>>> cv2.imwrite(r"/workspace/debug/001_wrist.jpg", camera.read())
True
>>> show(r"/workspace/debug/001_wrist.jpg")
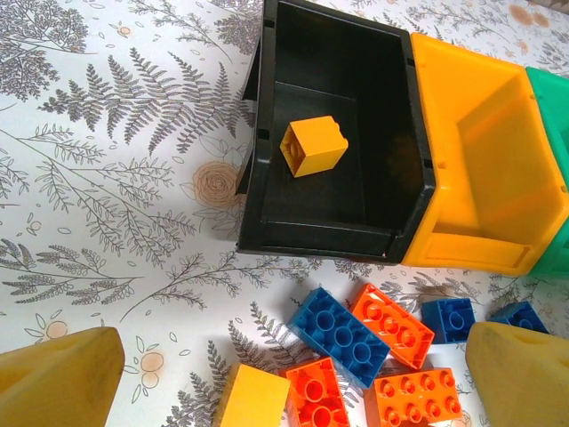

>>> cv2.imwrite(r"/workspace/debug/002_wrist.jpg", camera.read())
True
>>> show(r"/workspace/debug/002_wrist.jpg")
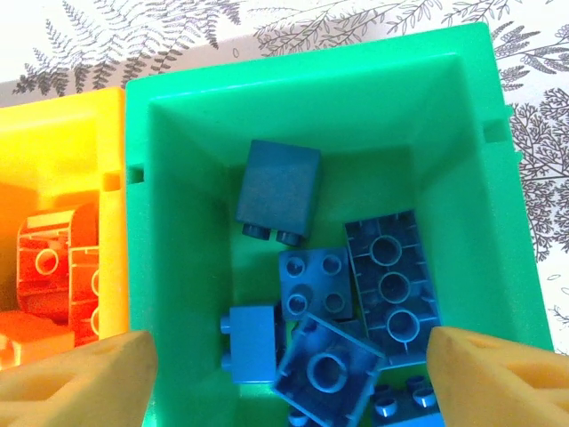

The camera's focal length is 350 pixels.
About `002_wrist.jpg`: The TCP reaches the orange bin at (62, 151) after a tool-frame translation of 10 cm left, 3 cm up and 8 cm forward.
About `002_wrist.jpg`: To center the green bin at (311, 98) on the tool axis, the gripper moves 1 cm right and 6 cm up.
